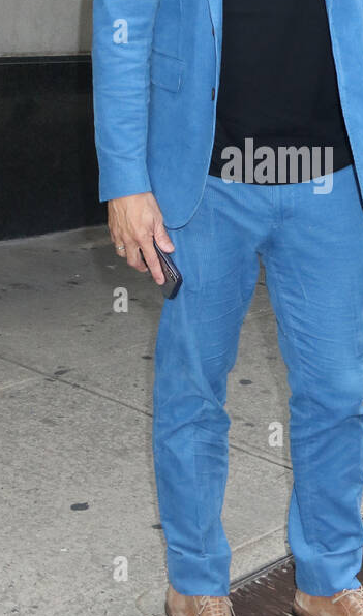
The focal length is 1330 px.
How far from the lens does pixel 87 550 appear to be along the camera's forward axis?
3388mm

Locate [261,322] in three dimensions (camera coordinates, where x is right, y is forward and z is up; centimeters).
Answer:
(32, 534, -6)

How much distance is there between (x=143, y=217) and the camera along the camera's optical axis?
8.92ft

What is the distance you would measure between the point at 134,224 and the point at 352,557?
0.91 m

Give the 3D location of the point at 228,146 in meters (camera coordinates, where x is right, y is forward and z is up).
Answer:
(0.09, 2.69, 0.33)

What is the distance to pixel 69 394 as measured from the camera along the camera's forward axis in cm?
441

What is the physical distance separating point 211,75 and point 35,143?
3795 mm

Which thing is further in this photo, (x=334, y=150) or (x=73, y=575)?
(x=73, y=575)

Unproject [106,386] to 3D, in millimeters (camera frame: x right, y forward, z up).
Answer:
(-251, 4508, -259)

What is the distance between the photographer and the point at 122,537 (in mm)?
3466

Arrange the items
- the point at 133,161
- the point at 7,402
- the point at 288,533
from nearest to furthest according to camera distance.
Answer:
the point at 133,161 < the point at 288,533 < the point at 7,402

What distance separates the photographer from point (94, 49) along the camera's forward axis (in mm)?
2691

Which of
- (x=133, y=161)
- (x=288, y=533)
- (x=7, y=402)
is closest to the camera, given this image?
(x=133, y=161)

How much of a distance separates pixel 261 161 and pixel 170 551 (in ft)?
2.88

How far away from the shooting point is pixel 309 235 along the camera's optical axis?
107 inches

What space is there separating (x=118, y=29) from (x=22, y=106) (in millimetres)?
3660

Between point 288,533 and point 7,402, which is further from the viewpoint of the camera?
point 7,402

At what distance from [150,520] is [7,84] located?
3117mm

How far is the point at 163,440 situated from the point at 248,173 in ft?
2.00

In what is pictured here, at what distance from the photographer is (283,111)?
267cm

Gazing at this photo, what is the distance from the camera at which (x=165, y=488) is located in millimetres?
2876

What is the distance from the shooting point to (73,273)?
5.87 m

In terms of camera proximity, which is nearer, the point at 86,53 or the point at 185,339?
the point at 185,339
